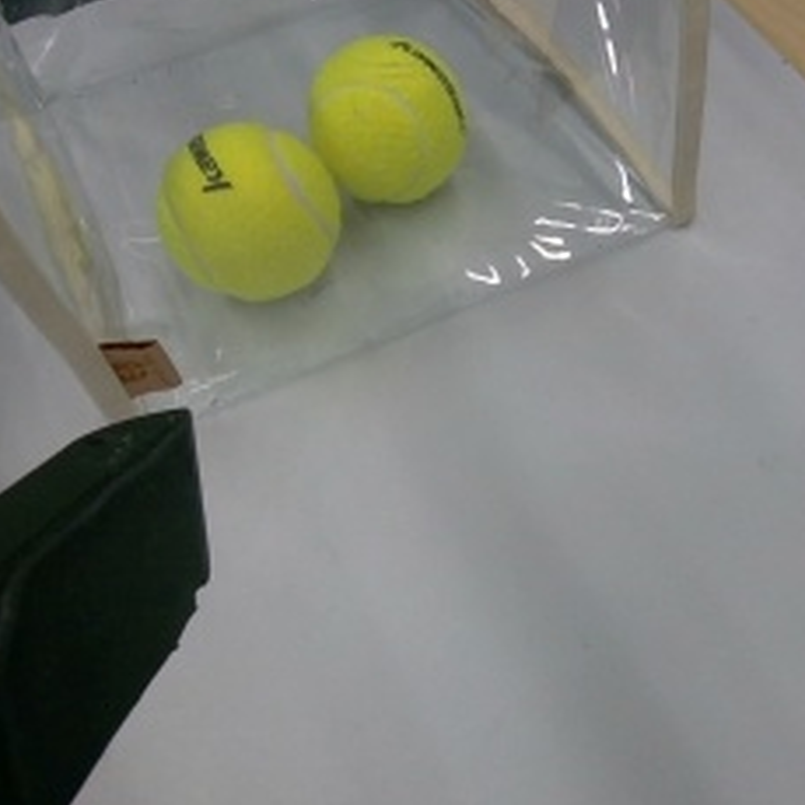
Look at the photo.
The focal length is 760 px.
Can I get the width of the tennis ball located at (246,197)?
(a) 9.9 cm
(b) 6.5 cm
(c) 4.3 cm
(b)

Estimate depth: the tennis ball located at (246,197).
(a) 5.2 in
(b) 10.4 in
(b)

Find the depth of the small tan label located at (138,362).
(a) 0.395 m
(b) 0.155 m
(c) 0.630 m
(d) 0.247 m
(d)

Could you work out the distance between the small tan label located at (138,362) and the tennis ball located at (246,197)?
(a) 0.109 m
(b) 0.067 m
(b)

